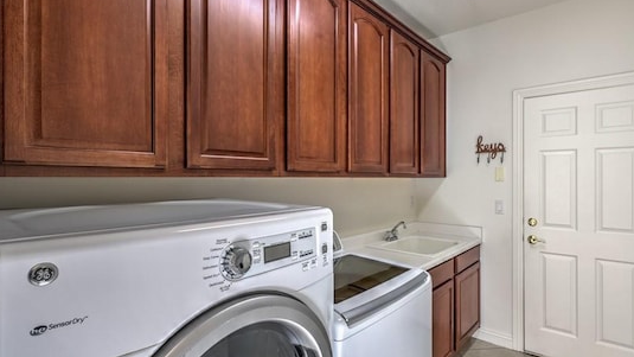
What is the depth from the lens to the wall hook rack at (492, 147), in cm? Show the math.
Edge pixels: (475, 150), (506, 150)
Actual size across the line of sight ~ 25.6 cm
Apparent size = 506 - 475 = 31 px
Focal length ~ 310 px
Depth = focal length * actual size / apparent size = 310 * 25.6 / 31 = 256.0 cm
